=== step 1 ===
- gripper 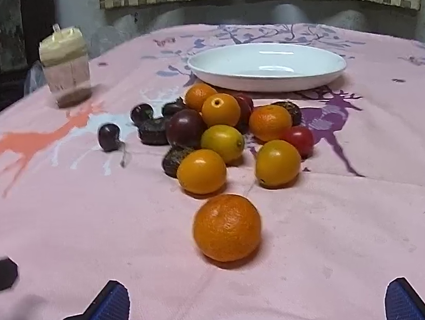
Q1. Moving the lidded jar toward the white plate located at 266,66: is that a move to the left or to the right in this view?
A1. right

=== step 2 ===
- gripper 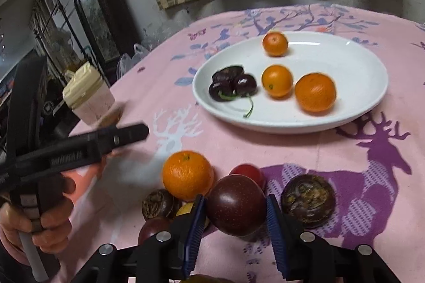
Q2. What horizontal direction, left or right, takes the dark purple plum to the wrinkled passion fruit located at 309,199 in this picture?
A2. right

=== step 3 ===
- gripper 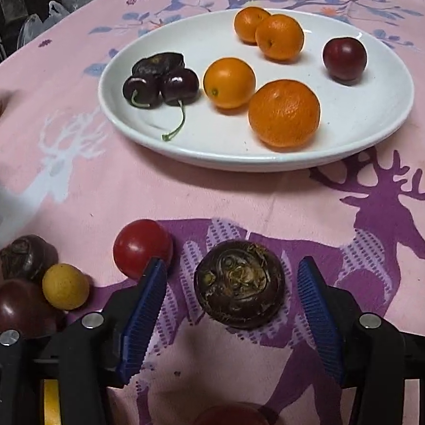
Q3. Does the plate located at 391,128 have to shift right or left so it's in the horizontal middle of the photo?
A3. left

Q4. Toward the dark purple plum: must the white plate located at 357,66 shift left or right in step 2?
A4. left

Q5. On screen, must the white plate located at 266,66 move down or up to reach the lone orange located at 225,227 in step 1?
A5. down

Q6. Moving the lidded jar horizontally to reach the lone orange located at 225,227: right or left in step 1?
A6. right

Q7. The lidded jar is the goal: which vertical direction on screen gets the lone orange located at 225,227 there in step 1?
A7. up

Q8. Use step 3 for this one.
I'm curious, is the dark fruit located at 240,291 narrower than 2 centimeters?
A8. no

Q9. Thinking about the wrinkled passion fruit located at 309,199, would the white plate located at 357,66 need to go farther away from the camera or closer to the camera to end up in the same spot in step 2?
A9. closer

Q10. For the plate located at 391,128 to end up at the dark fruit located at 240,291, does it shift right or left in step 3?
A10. left

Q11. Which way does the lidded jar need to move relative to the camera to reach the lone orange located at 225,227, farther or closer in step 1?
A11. closer

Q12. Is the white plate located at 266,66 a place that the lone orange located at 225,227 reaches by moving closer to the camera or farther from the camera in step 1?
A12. farther

